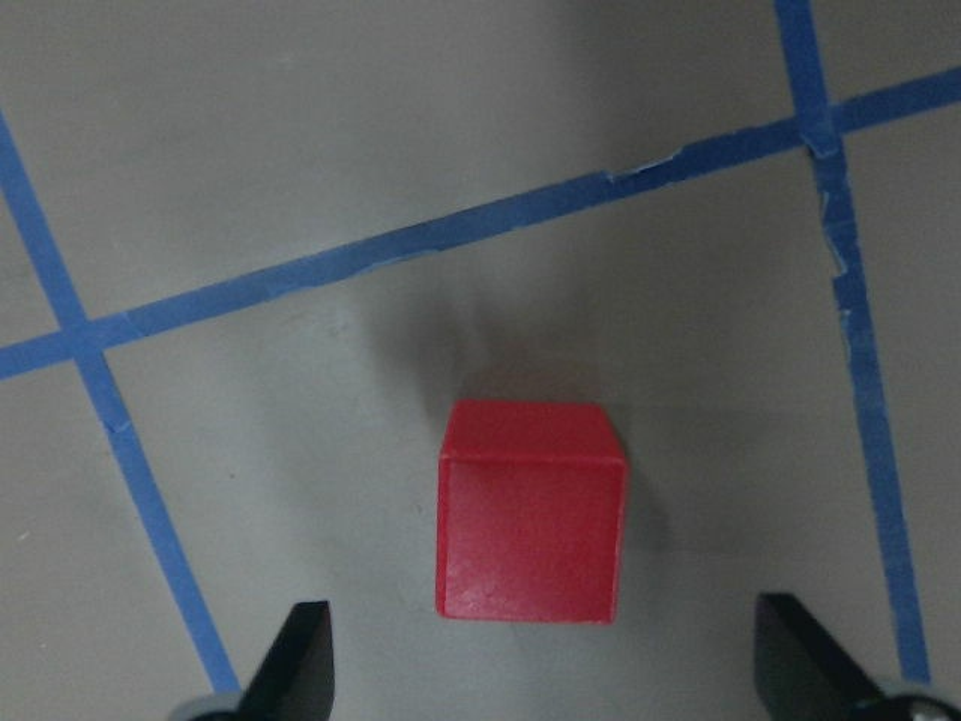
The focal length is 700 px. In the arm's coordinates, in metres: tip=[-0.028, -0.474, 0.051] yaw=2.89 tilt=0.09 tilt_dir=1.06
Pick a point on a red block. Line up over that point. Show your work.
Red block: at (530, 511)
Spot straight below the gripper: (534, 558)
Error right in the picture ≈ -0.001 m
Error up in the picture ≈ 0.013 m
Picture right, in the arm's axes = (cos(yaw), sin(yaw)) = (cos(2.89), sin(2.89)) = (-0.969, 0.249)
Picture up, in the arm's axes = (-sin(yaw), cos(yaw)) = (-0.249, -0.969)
Move = error right × picture right + error up × picture up = -0.001 × (-0.969, 0.249) + 0.013 × (-0.249, -0.969) = (-0.002, -0.013) m
New position = tip + move = (-0.028, -0.474) + (-0.002, -0.013) = (-0.030, -0.487) m
Length of the move = √((-0.002)² + (-0.013)²) = 0.013 m
Already lined up (within 0.02 m)? 0.013 < 0.02, so yes
